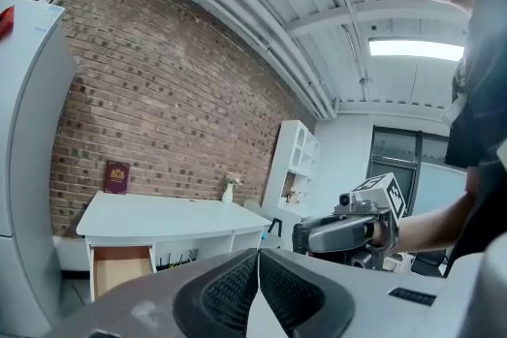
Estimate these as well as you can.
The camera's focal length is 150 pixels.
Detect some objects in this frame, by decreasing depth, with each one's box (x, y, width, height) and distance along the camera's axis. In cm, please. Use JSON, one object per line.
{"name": "white shelf unit", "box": [262, 120, 58, 130], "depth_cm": 189.4}
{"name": "white flower vase", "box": [222, 183, 12, 21], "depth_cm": 143.6}
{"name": "white desk", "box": [77, 192, 193, 98], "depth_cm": 68.3}

